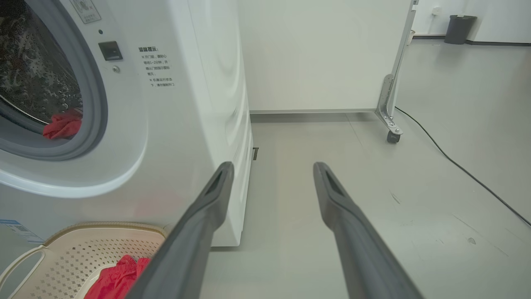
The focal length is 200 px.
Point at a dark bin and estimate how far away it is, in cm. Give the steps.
Position in the image: (459, 29)
Edges: (448, 26), (469, 32)
Apparent span = √((469 − 448)² + (32 − 26)²) = 22 px
Real span ≈ 27.2 cm
Depth = focal length × real span ÷ apparent span = 200 × 27.2 ÷ 22 = 247.3 cm
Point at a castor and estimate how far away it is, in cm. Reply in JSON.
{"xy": [392, 136], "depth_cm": 80.7}
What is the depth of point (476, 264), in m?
0.440
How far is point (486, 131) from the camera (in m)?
0.853
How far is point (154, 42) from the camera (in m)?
0.216
